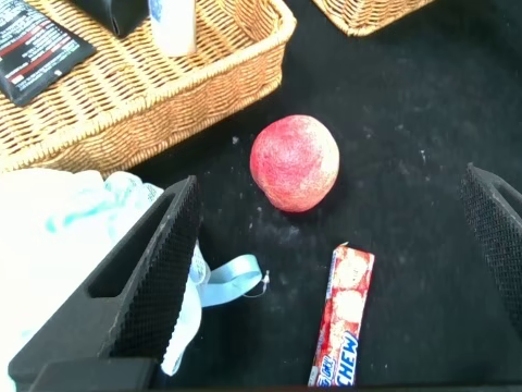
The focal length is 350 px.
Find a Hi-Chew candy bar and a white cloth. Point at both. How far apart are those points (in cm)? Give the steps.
Hi-Chew candy bar: pixel (344, 316), depth ≈ 24.8 cm
White cloth: pixel (36, 218), depth ≈ 16.0 cm
Offset in the image plane ≈ 17.0 cm
Depth offset = 24.8 − 16.0 = 8.8 cm
Distance = √(offset in the image plane² + depth offset²) = √(17.0² + 8.8²) = 19.1 cm
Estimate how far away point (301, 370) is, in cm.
24.6
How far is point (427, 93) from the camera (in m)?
0.372
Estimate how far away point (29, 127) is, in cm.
26.6
